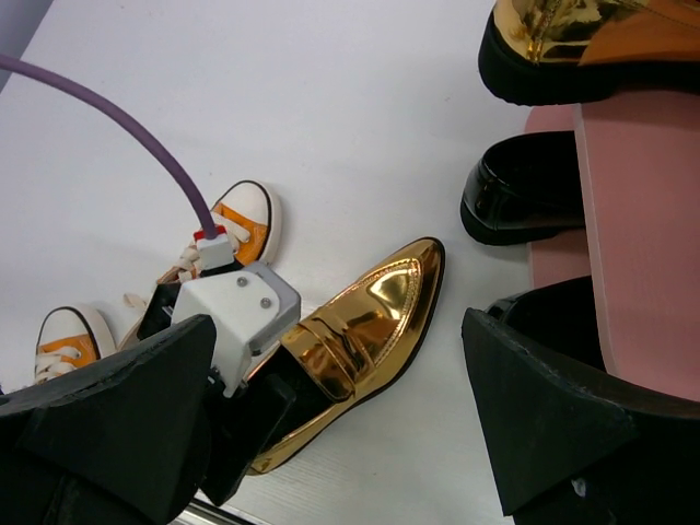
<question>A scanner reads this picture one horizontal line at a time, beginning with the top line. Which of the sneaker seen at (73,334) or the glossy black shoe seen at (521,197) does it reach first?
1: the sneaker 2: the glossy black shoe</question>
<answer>2</answer>
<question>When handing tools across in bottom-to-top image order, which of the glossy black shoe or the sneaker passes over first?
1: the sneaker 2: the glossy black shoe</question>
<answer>1</answer>
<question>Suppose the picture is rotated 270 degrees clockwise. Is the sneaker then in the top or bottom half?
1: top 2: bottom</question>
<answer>2</answer>
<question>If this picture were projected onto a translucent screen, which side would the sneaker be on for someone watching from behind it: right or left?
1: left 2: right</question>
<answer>2</answer>
